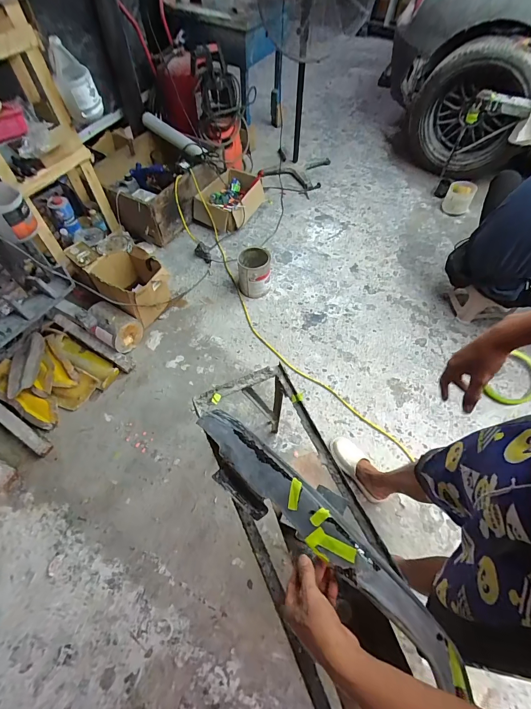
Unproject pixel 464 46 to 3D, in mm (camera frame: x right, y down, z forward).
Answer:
(881, -1363, 1480)

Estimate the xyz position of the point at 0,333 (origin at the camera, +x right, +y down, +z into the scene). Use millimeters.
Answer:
(-1028, -82, 1296)

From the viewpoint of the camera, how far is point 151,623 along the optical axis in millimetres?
1060

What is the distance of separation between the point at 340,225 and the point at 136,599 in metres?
2.044

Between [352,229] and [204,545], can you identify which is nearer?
[204,545]

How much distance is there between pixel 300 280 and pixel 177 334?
715 millimetres

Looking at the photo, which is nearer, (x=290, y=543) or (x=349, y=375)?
(x=290, y=543)

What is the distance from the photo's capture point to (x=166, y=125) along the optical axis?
214.8cm

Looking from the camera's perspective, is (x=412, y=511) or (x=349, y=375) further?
(x=349, y=375)

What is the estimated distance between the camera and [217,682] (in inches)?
38.85

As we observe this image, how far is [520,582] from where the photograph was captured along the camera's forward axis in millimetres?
451

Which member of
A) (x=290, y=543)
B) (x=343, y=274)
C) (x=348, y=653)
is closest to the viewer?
(x=348, y=653)

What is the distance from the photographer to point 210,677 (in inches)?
39.09

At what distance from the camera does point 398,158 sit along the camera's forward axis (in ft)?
7.182

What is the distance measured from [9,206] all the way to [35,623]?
1.414 metres

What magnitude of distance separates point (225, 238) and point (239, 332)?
2.250 feet

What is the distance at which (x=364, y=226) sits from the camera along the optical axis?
2.006 m

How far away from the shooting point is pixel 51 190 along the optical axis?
2.088 m

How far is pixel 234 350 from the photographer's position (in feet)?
5.260

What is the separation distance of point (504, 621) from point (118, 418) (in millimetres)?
1369

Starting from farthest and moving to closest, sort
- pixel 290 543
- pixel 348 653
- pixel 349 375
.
pixel 349 375 > pixel 290 543 > pixel 348 653

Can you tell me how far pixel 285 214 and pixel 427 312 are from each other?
41.99 inches

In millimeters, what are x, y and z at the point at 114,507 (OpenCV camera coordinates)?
(-562, 567, 1241)
